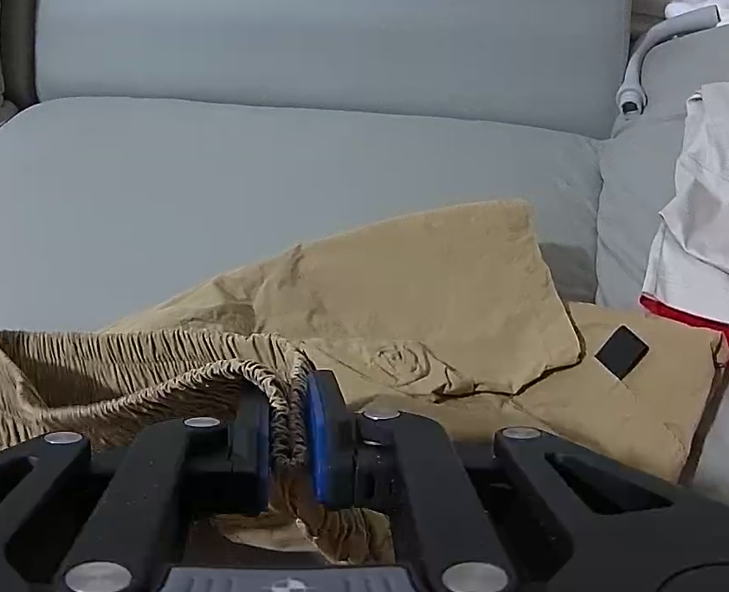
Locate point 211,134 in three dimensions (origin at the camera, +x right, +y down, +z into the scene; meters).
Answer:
(-0.183, -0.194, 0.750)

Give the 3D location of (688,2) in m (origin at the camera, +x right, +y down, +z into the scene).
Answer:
(0.463, -0.390, 0.754)

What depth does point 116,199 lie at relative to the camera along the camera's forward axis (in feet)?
2.17

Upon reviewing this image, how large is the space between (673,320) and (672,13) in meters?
0.56

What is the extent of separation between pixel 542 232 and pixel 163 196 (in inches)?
15.34

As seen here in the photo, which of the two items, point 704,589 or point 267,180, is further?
point 267,180

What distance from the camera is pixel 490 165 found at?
0.68 metres

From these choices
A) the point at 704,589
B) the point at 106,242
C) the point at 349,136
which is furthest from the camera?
the point at 349,136

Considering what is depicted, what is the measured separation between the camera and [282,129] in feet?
2.46

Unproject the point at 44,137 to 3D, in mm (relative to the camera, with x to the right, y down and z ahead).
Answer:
(-432, -210, 783)

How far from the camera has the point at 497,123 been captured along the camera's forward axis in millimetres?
761

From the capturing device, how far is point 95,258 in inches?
23.07

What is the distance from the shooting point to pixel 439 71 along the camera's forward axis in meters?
0.76

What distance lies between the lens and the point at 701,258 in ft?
1.33

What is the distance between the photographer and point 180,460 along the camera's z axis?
81 millimetres

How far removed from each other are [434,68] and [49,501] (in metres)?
0.77

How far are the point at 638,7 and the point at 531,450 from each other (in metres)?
0.89

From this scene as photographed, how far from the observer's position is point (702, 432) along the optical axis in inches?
15.23

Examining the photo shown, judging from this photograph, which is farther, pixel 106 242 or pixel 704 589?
pixel 106 242

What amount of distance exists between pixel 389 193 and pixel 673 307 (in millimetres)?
323

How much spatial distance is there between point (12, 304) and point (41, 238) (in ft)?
0.33

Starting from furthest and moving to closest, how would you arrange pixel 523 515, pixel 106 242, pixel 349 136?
pixel 349 136
pixel 106 242
pixel 523 515

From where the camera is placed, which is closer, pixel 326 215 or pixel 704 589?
pixel 704 589
